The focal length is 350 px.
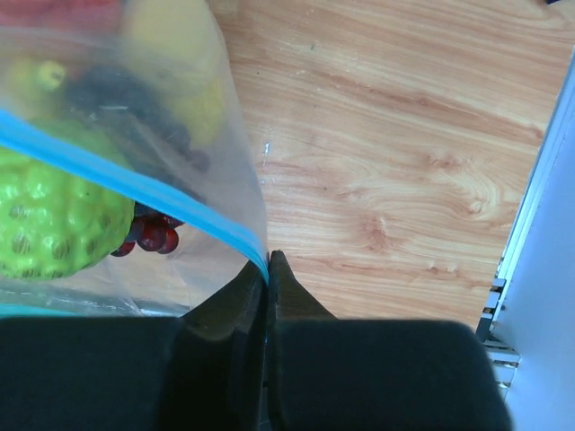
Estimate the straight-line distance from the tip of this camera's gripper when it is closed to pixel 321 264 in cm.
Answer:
23.7

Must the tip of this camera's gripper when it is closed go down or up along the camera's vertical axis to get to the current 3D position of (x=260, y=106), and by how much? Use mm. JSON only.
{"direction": "up", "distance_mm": 122}

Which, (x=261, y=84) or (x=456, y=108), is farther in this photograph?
(x=456, y=108)

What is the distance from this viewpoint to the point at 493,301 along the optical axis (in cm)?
44.0

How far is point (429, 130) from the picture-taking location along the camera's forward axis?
360mm

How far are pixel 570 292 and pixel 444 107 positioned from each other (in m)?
0.26

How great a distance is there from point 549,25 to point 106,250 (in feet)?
1.48

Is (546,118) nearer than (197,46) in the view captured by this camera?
No

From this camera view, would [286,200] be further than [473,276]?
No

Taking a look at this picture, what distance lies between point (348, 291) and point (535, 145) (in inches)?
10.21

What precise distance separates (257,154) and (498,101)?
0.847 ft

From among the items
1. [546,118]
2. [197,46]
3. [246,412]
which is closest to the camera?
[246,412]

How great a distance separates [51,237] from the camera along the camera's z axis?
143 millimetres

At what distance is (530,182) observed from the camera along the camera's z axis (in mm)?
407

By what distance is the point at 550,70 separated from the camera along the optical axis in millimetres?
362

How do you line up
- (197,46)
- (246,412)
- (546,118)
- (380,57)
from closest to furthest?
1. (246,412)
2. (197,46)
3. (380,57)
4. (546,118)

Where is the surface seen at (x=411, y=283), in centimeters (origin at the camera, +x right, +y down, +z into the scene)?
(14.4, 8.0, 39.8)

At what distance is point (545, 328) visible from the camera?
41.8cm

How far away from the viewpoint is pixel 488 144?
0.37 meters

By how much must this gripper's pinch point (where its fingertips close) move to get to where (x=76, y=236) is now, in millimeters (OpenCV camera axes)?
(-83, -9, 0)

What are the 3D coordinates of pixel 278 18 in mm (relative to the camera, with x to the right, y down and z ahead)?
(-6, -180, 320)

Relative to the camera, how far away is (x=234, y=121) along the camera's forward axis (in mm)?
333

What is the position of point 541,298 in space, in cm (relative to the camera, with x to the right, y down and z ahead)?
(31.8, 10.6, 42.8)

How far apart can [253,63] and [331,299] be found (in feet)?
0.85

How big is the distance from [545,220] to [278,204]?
34.8 centimetres

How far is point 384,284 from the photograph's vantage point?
15.50 inches

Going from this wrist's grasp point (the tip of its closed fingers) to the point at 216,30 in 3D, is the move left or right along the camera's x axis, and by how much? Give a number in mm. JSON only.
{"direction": "left", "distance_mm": 55}
